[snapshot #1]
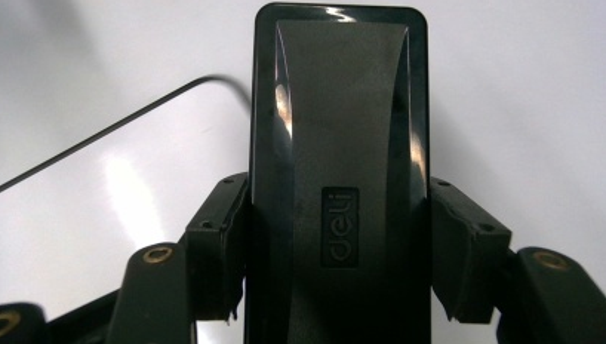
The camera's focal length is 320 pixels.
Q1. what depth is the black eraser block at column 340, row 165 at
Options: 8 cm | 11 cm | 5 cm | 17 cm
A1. 8 cm

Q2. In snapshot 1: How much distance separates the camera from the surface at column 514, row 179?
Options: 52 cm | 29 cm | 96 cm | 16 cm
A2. 16 cm

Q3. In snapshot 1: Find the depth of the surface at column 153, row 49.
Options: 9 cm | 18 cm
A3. 18 cm

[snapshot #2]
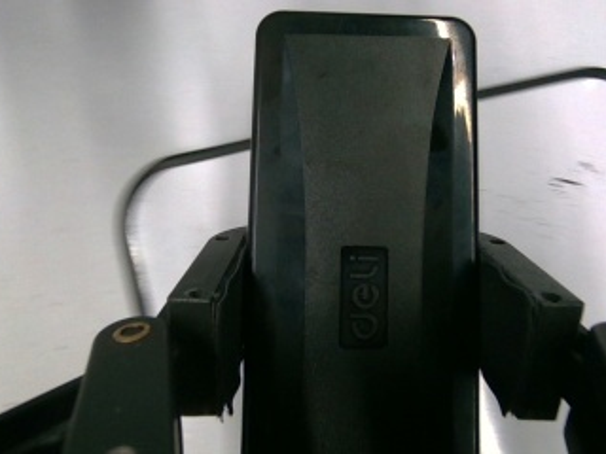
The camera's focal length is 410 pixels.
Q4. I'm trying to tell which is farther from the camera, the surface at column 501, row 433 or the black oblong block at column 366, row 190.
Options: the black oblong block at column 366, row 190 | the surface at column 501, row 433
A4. the surface at column 501, row 433

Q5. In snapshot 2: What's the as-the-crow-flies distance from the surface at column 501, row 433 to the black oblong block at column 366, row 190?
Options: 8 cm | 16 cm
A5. 8 cm

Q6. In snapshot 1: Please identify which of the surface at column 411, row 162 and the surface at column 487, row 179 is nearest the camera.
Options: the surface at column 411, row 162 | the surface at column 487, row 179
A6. the surface at column 411, row 162

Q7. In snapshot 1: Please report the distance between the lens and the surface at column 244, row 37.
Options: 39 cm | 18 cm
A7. 18 cm

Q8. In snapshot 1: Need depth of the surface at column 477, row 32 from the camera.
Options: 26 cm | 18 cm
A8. 18 cm

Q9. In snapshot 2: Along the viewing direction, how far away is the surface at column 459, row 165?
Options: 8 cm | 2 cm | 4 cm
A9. 8 cm

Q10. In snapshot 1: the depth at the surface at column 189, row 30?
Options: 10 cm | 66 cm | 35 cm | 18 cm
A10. 18 cm

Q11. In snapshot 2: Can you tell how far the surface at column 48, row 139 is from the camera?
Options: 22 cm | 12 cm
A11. 12 cm

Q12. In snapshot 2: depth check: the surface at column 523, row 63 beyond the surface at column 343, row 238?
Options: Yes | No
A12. Yes

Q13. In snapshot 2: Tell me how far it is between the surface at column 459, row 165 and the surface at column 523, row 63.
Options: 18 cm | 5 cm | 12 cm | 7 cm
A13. 7 cm

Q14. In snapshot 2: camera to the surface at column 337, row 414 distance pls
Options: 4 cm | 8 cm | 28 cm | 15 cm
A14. 8 cm

